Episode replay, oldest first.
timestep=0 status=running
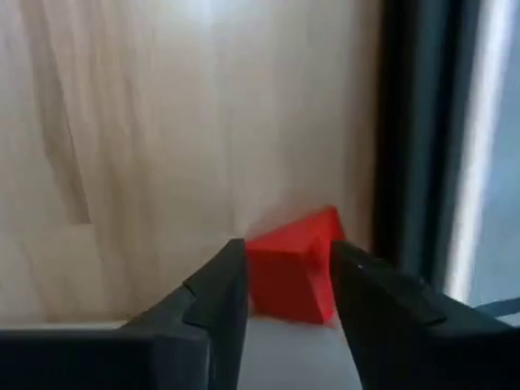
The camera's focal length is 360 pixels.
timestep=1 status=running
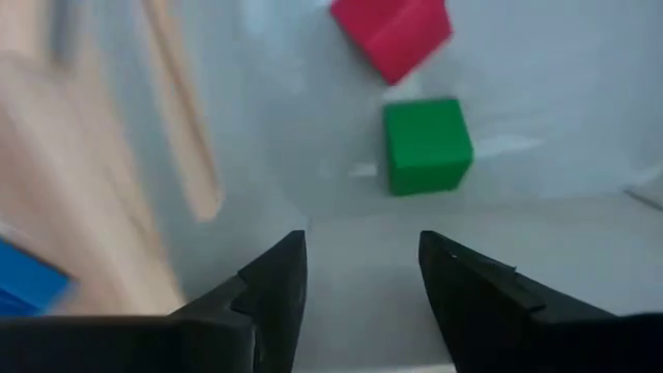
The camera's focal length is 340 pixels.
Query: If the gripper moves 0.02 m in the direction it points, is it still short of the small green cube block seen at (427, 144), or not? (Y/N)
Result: Y
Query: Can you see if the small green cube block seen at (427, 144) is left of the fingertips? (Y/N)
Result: N
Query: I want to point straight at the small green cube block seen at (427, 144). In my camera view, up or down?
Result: up
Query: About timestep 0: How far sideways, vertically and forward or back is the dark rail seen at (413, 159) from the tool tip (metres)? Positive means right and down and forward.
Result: (+0.040, -0.026, +0.017)
